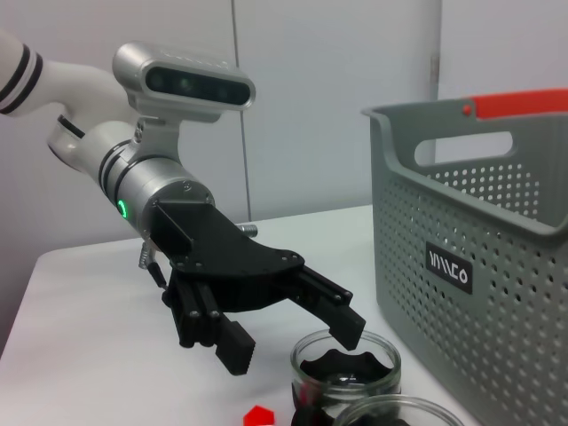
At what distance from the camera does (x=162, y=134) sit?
418 mm

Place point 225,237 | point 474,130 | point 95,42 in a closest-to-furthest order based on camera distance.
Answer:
point 225,237 < point 474,130 < point 95,42

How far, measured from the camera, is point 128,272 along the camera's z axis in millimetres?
654

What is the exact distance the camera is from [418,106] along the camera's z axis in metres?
0.52

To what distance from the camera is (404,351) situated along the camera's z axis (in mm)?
456

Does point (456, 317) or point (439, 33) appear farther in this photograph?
point (439, 33)

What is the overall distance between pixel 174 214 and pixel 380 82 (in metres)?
0.54

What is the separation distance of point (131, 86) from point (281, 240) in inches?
15.45

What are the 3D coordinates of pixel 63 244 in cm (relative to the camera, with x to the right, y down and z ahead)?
(-31.8, 4.2, 76.1)

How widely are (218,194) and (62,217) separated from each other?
0.22 m

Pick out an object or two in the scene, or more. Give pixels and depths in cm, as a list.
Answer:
- teacup (346, 367): 39.6 cm

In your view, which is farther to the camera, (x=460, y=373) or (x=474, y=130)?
(x=474, y=130)

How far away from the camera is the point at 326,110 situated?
0.83 m

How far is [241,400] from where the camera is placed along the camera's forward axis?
408mm

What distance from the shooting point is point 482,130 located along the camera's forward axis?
547mm

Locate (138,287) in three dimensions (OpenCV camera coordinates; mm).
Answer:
(-170, 82, 610)

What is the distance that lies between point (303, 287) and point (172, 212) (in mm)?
109

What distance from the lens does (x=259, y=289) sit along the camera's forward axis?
34.9cm
